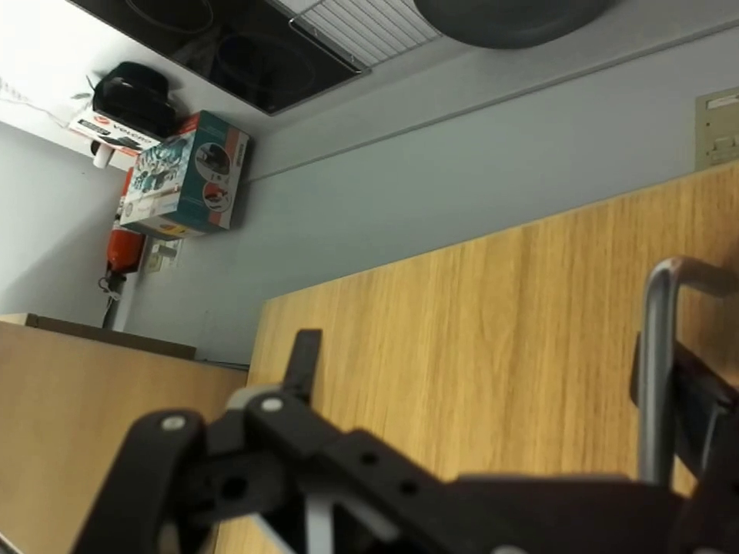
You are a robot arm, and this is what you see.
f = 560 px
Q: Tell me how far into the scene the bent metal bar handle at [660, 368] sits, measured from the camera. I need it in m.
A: 0.142 metres
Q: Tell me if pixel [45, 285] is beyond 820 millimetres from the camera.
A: Yes
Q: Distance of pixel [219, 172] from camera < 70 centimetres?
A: No
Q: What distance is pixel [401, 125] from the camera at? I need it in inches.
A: 40.5 inches
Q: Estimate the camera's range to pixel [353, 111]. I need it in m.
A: 1.137 metres
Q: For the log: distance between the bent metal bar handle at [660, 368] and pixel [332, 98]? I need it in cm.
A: 108.5 centimetres
